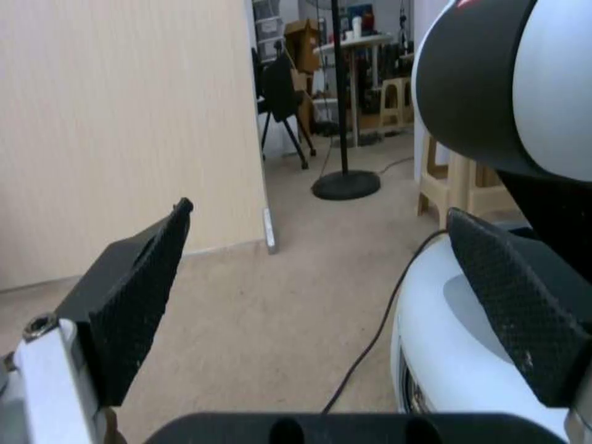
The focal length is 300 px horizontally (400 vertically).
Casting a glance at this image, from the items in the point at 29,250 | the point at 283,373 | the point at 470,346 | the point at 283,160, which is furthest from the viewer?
the point at 283,160

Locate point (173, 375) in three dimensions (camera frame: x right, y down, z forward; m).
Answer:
(-0.300, 0.279, 0.725)

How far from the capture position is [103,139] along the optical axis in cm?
112.8

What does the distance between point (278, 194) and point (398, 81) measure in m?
2.057

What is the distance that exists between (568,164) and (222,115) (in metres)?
1.102

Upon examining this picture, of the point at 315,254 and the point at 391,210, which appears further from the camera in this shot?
the point at 391,210

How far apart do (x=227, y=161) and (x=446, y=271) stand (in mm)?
927

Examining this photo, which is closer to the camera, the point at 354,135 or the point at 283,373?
the point at 283,373

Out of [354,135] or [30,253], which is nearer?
[30,253]

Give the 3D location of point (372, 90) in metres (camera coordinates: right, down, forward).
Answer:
(1.049, -1.381, 4.213)

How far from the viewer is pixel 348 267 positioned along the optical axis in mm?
1034

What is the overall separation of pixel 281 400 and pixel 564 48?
59.8 cm

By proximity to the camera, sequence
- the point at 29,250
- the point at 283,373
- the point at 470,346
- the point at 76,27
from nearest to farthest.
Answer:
1. the point at 470,346
2. the point at 283,373
3. the point at 76,27
4. the point at 29,250

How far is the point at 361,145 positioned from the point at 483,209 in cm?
173.5

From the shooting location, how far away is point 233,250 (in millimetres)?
1252

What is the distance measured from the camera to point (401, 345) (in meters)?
0.474

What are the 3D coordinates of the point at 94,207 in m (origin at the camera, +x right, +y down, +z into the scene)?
(-0.797, -0.043, 1.172)

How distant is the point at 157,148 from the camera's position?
1161mm

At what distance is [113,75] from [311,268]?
2.937 ft

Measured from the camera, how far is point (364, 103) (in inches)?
162.66

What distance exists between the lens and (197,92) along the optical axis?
114.1 cm

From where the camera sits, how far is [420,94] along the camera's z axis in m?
0.375

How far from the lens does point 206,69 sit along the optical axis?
112.9cm
